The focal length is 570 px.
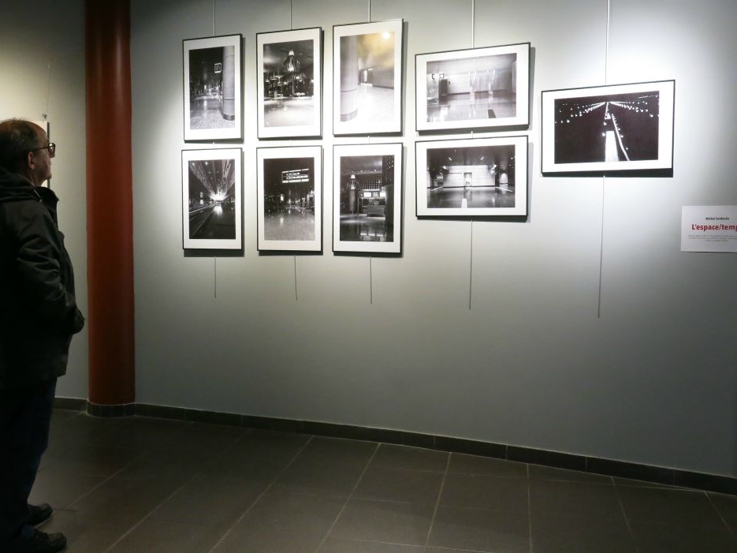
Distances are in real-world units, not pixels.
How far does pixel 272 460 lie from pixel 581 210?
7.32 ft

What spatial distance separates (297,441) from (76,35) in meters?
3.19

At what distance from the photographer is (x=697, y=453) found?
293cm

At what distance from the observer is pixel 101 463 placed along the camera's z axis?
325 cm

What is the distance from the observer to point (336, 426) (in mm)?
3641

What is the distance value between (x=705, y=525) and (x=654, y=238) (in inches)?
54.7

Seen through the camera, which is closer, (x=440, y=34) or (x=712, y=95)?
(x=712, y=95)

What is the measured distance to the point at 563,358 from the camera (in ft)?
10.4

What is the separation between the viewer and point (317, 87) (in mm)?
3558

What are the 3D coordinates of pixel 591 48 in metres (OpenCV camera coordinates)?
(1.19, -1.21, 3.02)

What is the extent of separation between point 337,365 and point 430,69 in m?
1.88

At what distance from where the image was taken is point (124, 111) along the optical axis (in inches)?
156

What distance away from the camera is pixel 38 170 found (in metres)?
2.26

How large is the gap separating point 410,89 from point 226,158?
1.29 metres

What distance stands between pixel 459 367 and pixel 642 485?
1.14 meters

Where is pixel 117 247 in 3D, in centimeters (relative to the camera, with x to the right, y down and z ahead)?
(-174, -20, 399)

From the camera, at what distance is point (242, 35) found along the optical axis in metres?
3.73

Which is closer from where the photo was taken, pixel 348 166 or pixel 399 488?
pixel 399 488

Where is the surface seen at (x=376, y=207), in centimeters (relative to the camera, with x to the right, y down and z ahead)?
(5, -42, 347)

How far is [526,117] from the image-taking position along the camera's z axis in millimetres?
3128

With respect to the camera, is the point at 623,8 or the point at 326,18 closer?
the point at 623,8
